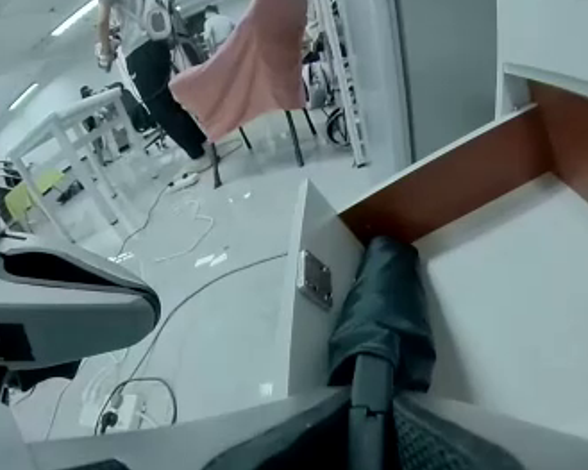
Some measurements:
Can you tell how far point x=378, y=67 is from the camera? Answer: 520 millimeters.
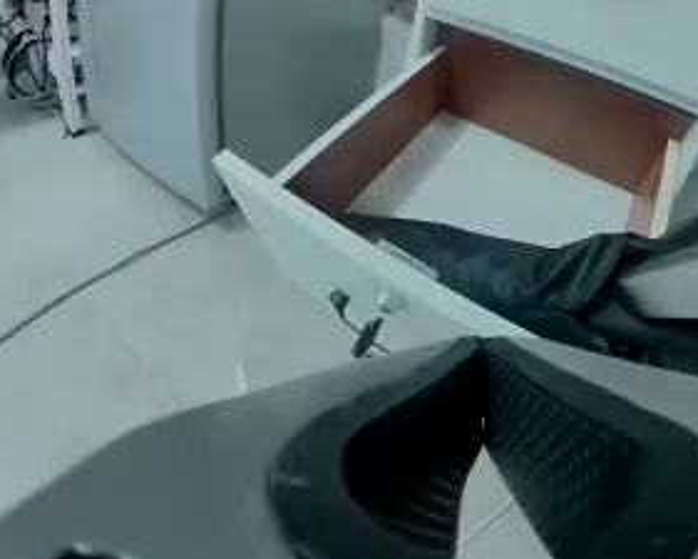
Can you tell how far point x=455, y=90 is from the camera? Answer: 405 millimeters.
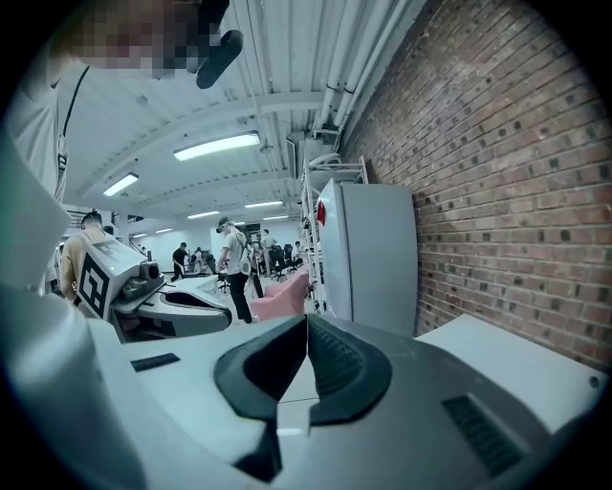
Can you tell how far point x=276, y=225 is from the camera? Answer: 3963 millimeters.
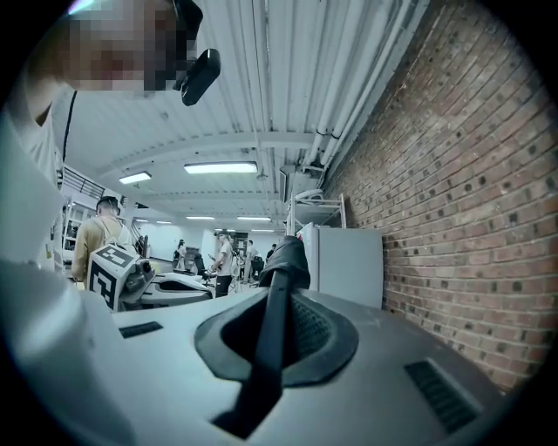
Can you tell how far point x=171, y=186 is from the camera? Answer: 2906 millimeters.
